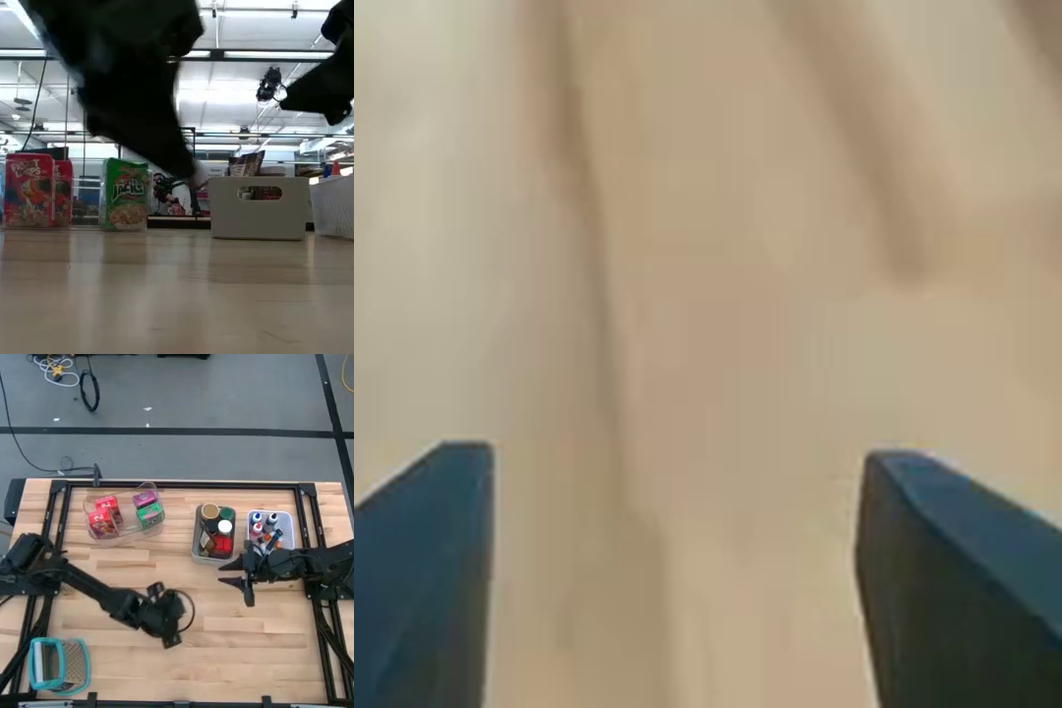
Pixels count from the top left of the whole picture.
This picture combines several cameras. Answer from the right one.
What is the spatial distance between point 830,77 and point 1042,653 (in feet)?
1.194

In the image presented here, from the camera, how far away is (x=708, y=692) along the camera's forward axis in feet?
0.922

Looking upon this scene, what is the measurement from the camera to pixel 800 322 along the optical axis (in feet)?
1.161

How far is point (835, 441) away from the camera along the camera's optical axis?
327 mm

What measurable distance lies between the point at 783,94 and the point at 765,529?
16.2cm

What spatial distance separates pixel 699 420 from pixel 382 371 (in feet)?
0.259

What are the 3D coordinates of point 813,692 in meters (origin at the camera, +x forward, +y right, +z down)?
(0.281, 0.019, 0.064)

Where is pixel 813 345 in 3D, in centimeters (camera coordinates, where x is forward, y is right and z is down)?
(34.9, 2.4, -0.3)

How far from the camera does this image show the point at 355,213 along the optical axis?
389 millimetres

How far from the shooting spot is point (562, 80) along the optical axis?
0.431m

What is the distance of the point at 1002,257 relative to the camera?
369mm

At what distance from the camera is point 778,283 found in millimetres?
364

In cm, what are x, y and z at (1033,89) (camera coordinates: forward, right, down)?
(42.0, 9.3, -7.7)

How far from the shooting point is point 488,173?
400mm

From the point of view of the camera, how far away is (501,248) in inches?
14.86
